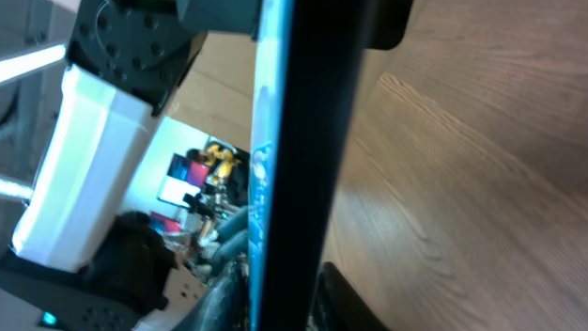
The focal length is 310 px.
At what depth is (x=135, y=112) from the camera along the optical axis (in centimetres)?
19.6

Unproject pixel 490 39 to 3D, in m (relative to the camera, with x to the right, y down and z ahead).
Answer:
(0.322, -0.205, 0.498)

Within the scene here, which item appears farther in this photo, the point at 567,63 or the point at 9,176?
the point at 9,176

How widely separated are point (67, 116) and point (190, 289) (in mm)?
221

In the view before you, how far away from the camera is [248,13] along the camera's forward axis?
77 mm

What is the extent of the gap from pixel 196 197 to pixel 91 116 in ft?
10.077

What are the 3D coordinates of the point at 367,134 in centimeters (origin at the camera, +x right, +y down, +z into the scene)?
(18.0, -7.5, 74.8)

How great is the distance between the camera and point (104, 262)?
0.913ft

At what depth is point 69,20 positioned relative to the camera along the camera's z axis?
3334 mm

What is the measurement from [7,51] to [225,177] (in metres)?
2.566

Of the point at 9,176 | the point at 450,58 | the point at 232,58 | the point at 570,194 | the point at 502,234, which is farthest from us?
the point at 9,176

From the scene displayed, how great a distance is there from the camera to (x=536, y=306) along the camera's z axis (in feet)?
1.010

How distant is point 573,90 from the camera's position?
0.354 meters

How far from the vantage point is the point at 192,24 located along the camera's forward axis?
0.082m

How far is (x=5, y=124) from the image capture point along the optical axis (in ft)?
10.890

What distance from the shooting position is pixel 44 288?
0.250 metres

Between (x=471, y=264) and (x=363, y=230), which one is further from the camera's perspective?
(x=363, y=230)

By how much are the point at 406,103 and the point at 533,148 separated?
0.303 m

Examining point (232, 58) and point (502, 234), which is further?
point (232, 58)

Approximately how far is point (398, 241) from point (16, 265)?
0.487m

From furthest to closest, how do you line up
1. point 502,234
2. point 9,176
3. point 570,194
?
point 9,176, point 502,234, point 570,194

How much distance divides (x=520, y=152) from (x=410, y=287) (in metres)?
0.239

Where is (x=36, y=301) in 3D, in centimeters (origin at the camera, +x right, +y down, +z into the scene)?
(-22.1, 11.6, 25.6)
